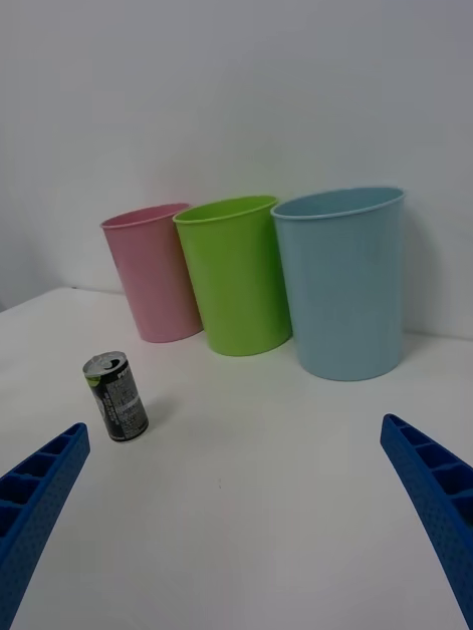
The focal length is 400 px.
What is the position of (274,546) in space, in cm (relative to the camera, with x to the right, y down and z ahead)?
(3.2, 19.5, 32.8)

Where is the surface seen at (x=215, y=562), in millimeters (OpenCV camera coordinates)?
(-18, 206, 324)

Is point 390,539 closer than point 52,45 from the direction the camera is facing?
Yes

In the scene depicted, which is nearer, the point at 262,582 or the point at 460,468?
the point at 460,468

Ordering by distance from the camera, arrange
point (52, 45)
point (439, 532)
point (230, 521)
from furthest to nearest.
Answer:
point (52, 45) → point (230, 521) → point (439, 532)

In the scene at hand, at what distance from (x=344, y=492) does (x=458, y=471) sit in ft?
0.94

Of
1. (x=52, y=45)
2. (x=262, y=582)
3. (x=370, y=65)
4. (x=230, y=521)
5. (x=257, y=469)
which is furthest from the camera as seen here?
(x=52, y=45)

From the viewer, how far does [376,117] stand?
0.51 metres

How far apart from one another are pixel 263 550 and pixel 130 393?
0.23 m

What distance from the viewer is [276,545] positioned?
328mm

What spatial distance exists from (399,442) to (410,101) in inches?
19.37

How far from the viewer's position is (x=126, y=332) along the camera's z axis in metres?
0.79

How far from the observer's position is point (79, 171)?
87.8 centimetres

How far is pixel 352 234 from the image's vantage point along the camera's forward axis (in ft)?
1.41

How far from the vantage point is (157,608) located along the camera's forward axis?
29.7cm

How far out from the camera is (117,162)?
801mm

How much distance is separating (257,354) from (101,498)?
0.30 meters

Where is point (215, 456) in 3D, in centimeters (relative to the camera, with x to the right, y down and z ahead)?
(-2.3, 15.7, 43.5)

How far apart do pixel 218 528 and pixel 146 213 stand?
57.7cm

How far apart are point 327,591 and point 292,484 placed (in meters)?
0.10

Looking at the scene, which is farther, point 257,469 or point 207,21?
point 207,21

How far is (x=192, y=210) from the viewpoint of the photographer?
645mm

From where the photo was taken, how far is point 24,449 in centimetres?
50.4
